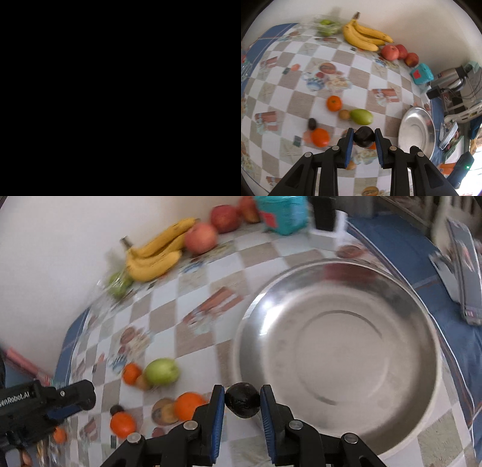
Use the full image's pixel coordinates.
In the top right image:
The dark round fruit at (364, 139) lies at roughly 108mm from the camera.
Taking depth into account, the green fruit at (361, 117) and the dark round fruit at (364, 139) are 97mm apart.
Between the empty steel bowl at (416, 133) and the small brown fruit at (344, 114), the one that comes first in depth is the small brown fruit.
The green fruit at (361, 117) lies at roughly 204mm from the camera.
